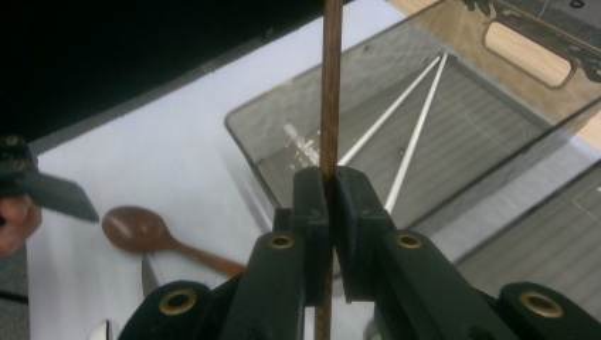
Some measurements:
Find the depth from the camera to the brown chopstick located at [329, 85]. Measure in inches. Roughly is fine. 4 in
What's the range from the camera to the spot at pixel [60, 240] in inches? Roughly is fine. 12 in
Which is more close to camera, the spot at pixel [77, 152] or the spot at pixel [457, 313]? the spot at pixel [457, 313]
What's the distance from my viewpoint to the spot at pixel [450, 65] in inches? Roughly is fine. 13 in
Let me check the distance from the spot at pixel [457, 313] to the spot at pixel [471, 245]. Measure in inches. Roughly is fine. 9 in
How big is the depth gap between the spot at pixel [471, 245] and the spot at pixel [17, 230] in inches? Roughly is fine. 2 in
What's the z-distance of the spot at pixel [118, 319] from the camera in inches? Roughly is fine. 10 in
